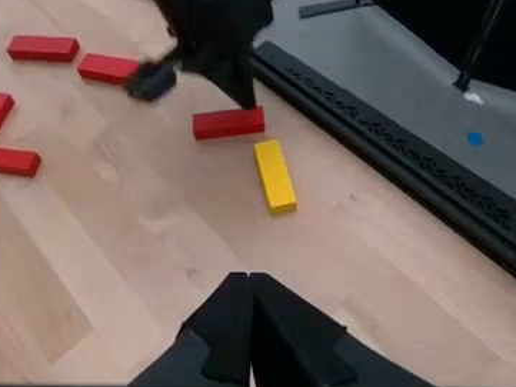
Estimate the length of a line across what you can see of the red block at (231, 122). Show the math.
Real size ~ 7.5 cm
Edge pixels: (194, 127), (263, 119)
Apparent size = sqrt((263 - 194)**2 + (127 - 119)**2) = 69 px
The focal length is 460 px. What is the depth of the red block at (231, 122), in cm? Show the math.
Depth = focal length * real size / apparent size = 460 * 7.5 / 69 = 50.0 cm
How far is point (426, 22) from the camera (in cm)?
153.6
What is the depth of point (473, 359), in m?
0.365
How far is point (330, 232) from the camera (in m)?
0.433
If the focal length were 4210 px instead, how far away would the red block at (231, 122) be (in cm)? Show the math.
Depth = focal length * real size / apparent size = 4210 * 7.5 / 69 = 457.6 cm
